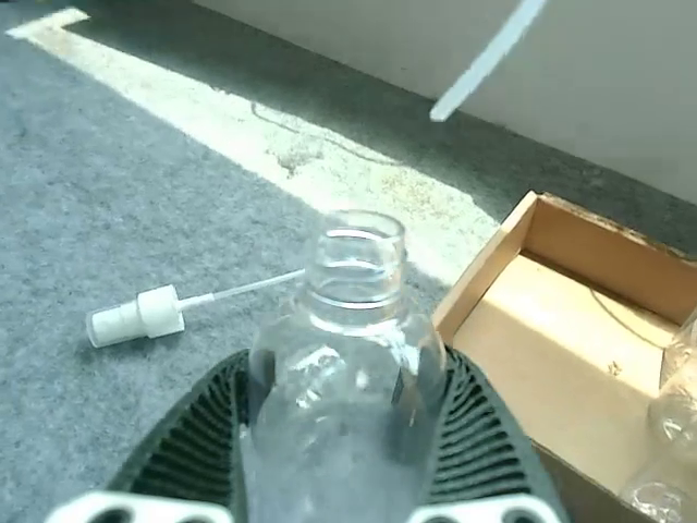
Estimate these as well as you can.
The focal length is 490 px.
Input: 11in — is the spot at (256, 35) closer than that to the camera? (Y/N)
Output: N.
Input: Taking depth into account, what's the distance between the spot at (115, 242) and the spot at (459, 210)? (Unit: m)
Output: 0.219m.
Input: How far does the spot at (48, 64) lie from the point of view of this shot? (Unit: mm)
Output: 432mm.
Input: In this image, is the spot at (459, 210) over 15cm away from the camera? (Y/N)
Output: Y.
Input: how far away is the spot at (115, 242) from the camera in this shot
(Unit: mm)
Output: 286mm.
